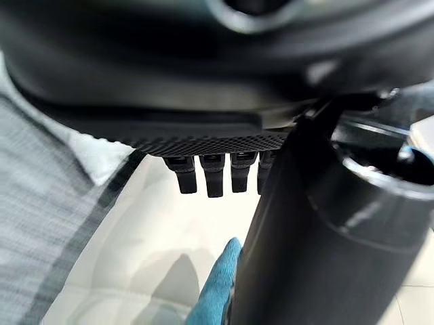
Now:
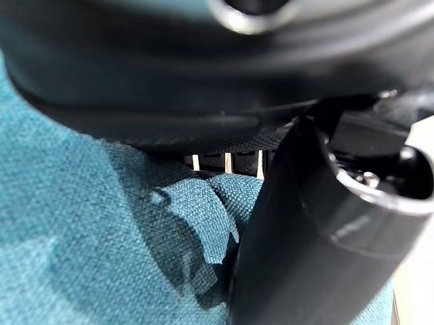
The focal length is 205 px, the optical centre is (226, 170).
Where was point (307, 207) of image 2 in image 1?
on the gripper
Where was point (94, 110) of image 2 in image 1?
on the gripper
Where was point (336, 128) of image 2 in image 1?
on the gripper
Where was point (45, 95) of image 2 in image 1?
on the gripper
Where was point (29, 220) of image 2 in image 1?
out of view
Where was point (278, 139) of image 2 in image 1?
on the gripper
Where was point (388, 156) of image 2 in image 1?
on the gripper
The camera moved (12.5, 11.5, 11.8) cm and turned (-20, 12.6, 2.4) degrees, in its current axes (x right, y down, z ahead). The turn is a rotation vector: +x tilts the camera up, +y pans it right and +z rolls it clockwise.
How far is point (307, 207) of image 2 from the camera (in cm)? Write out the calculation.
In image 1: it moves with the camera, so can't triangulate
Estimated depth ≈ 6.2 cm
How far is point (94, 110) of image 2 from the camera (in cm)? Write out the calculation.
In image 1: it moves with the camera, so can't triangulate
Estimated depth ≈ 7.1 cm
